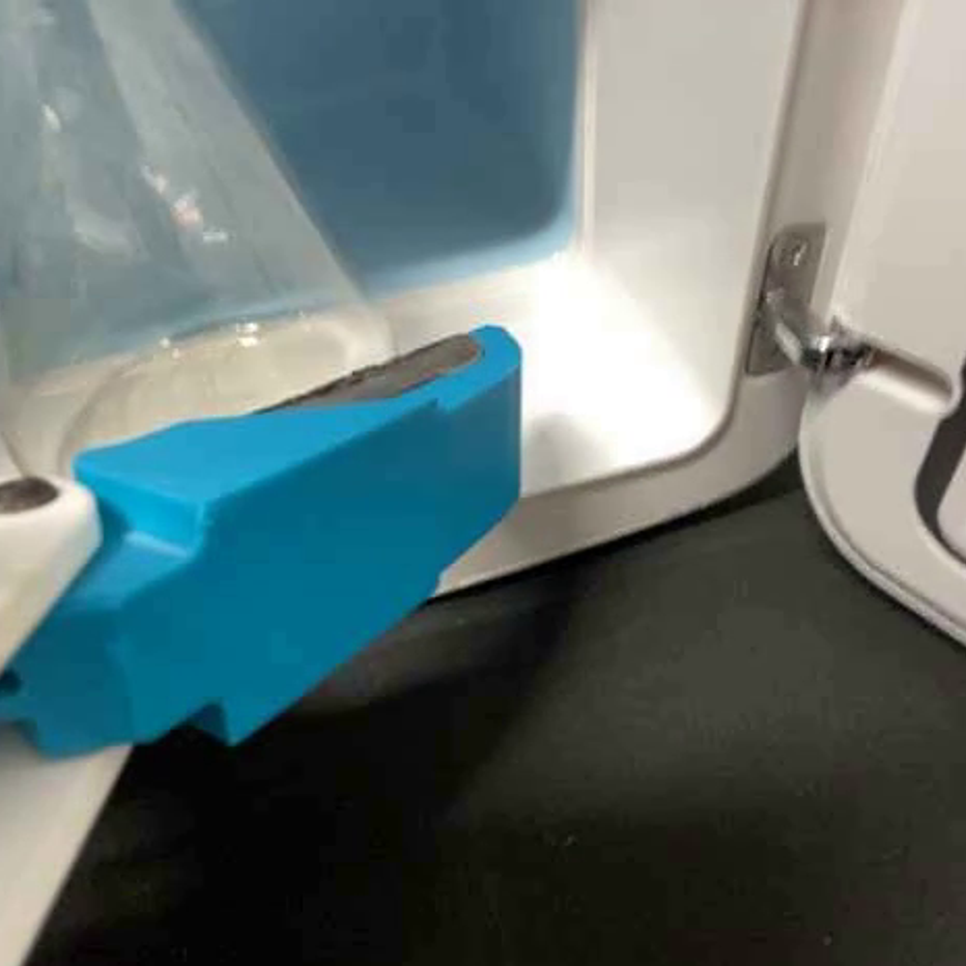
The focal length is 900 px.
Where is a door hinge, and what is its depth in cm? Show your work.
Position in the image: (788, 332)
Edges: (810, 369), (814, 224)
Size in the image = √((814 - 810)² + (369 - 224)²) = 145 px
True size ≈ 2.6 cm
Depth = focal length × true size / size in the image = 900 × 2.6 / 145 = 16.1 cm
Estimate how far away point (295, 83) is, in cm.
30.4
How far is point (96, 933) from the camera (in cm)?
16.8
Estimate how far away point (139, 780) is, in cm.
18.8
